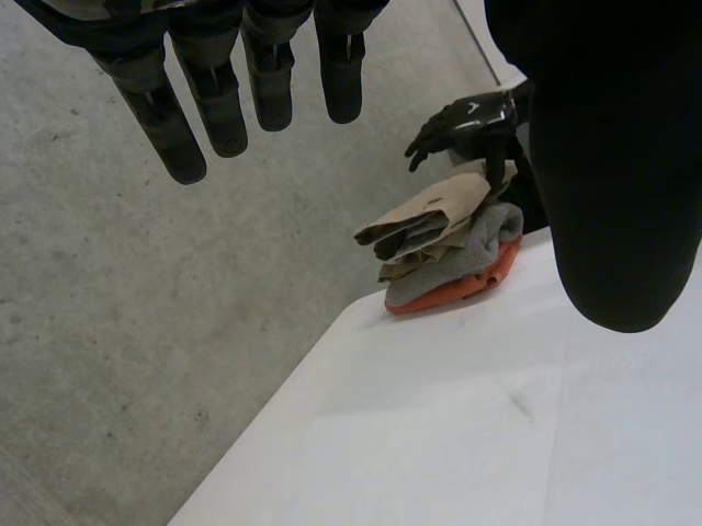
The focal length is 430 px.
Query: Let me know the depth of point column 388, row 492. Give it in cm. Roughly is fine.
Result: ~41 cm.
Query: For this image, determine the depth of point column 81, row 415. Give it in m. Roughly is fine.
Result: ~0.58 m.
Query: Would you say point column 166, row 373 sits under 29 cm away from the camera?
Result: Nope.
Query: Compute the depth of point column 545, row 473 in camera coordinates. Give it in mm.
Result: ~329 mm.
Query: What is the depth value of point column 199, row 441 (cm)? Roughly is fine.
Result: ~68 cm.
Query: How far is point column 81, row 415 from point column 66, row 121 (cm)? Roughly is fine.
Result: ~46 cm.
